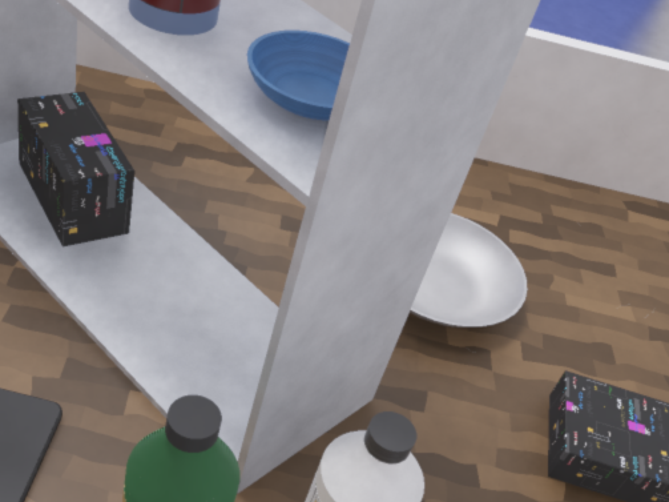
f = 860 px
Range to the spot at (144, 397)?
1) 46.9 centimeters 2) 68.7 centimeters 3) 32.0 centimeters 4) 21.9 centimeters
2
depth of the bowl at (298, 69)
1) 54.9 centimeters 2) 320.7 centimeters 3) 98.9 centimeters 4) 178.1 centimeters
1
I need to know: is the spot at (611, 373) over 50 centimeters from the camera?
1) Yes 2) No
1
